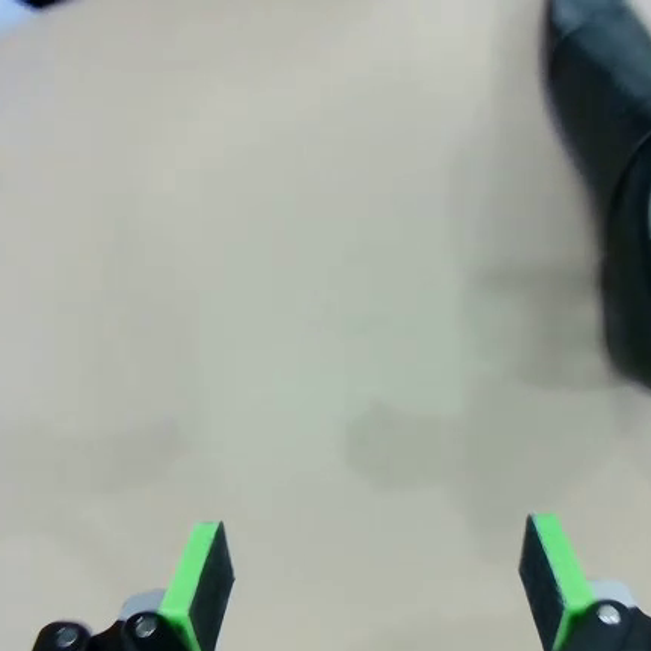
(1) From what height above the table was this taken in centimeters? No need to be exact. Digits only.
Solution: 31
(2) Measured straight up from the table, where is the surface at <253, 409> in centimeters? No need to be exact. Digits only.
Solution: 0
